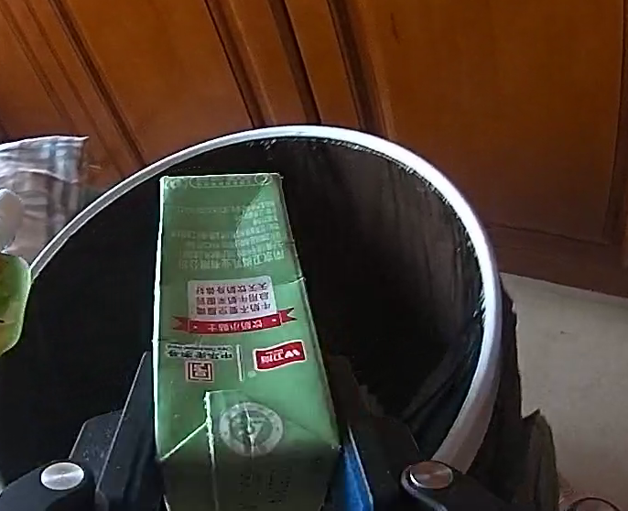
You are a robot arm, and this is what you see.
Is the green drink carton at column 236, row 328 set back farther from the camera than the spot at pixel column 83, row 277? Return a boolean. False
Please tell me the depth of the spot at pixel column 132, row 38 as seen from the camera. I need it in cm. About 71.2 cm
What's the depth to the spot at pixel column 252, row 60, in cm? About 64.8 cm
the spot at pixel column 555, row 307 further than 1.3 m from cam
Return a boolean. False
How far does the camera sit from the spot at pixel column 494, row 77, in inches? About 20.6 in
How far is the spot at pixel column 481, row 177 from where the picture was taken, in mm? About 633 mm
